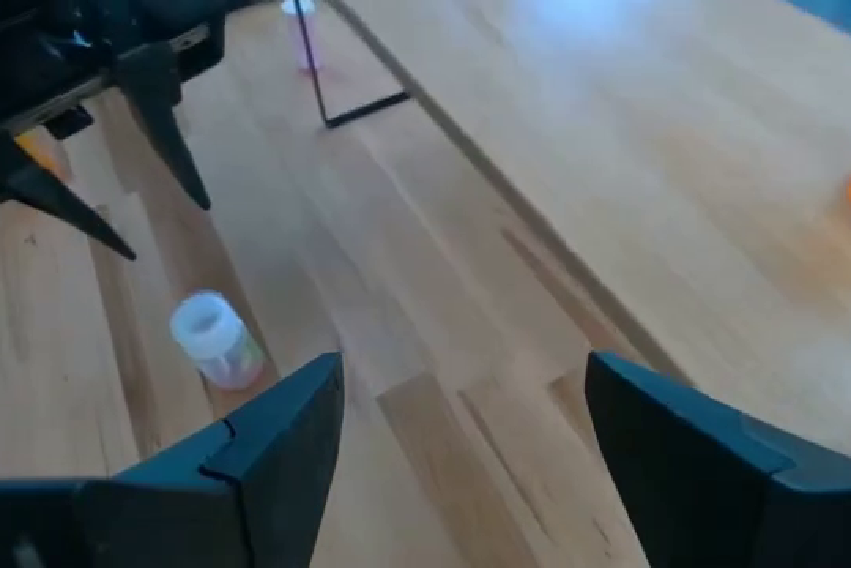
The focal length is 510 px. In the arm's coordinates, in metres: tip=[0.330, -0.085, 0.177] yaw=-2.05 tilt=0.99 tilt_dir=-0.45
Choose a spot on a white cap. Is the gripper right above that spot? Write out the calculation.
White cap: pixel (205, 324)
Where the gripper would land: (463, 536)
Error right in the picture ≈ -0.131 m
Error up in the picture ≈ 0.090 m
Picture right, in the arm's axes = (cos(yaw), sin(yaw)) = (cos(-2.05), sin(-2.05)) = (-0.461, -0.887)
Picture up, in the arm's axes = (-sin(yaw), cos(yaw)) = (0.887, -0.461)
Move = error right × picture right + error up × picture up = -0.131 × (-0.461, -0.887) + 0.090 × (0.887, -0.461) = (0.140, 0.075) m
Goal = tip + move = (0.330, -0.085) + (0.140, 0.075) = (0.470, -0.010) m
Distance to move = √(0.140² + 0.075²) = 0.159 m
Lined up (within 0.02 m)? 0.159 ≥ 0.02, so no
